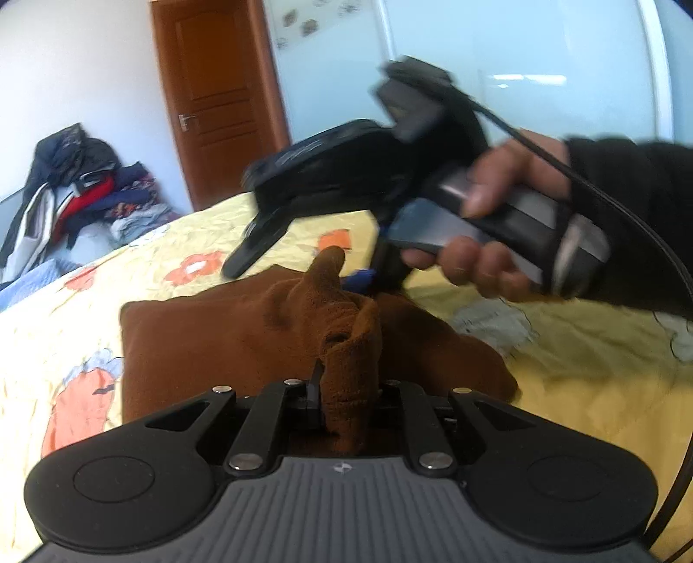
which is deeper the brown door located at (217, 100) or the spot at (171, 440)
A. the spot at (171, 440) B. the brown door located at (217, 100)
B. the brown door located at (217, 100)
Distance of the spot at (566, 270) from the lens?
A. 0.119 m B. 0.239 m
A. 0.119 m
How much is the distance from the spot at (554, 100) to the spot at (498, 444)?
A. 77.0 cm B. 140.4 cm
A. 77.0 cm
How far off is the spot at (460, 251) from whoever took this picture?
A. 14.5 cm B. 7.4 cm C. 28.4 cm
A. 14.5 cm
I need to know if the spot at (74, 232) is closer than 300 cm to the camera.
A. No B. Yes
B. Yes
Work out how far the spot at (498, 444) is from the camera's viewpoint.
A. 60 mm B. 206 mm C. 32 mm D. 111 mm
A. 60 mm
